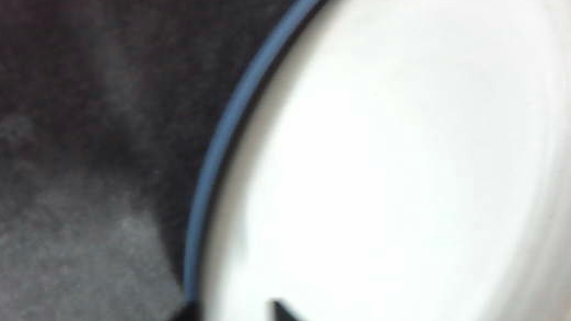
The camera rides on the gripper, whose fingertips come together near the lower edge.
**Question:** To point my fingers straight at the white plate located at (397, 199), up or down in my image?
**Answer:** up

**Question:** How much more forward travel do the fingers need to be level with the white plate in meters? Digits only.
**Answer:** 0.051

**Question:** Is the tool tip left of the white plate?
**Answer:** yes

